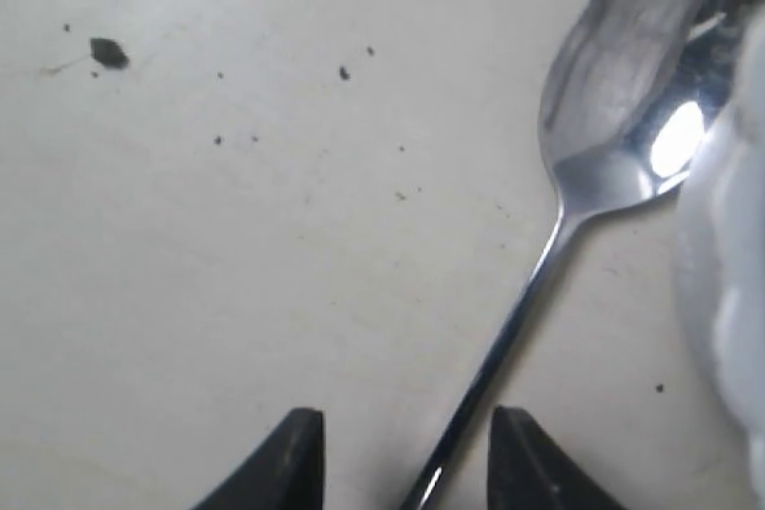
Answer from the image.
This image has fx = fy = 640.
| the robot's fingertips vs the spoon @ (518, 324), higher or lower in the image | lower |
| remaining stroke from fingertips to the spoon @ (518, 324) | 30 millimetres |
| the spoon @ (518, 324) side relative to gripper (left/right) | right |
